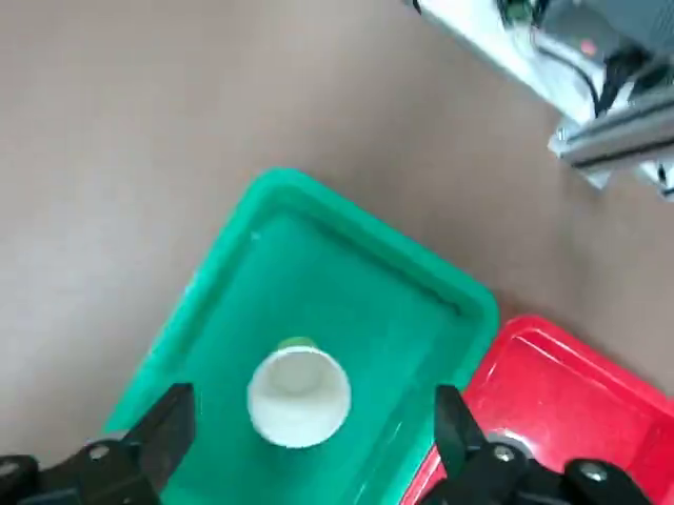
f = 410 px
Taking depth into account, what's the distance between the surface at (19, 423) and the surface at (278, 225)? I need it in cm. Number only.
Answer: 28.8
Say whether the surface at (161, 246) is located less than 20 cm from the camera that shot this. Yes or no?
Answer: no
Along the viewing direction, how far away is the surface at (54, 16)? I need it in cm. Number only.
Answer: 35.5
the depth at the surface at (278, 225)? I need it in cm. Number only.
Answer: 38.4
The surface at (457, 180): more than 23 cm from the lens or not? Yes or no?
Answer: yes
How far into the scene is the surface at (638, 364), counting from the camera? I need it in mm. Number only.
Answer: 438
